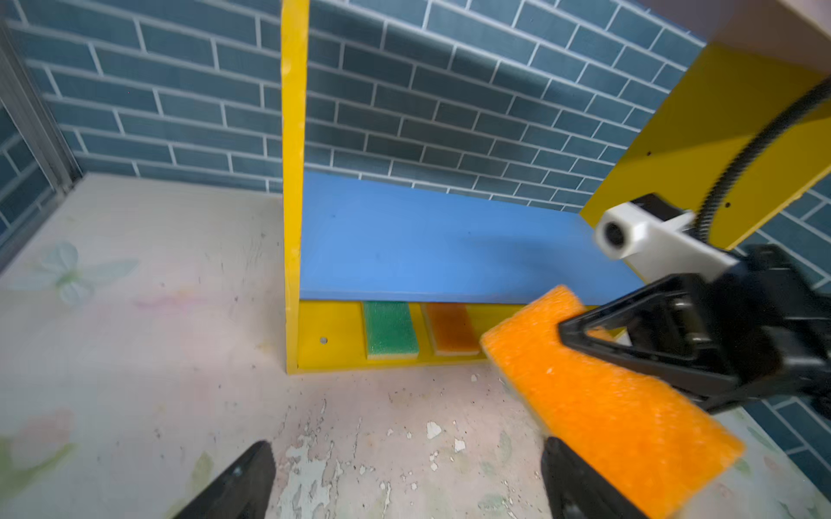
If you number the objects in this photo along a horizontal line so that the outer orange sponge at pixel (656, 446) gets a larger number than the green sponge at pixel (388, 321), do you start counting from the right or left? left
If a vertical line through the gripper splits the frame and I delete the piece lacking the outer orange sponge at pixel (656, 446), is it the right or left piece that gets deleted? left
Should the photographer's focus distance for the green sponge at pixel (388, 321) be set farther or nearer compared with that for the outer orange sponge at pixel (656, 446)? farther
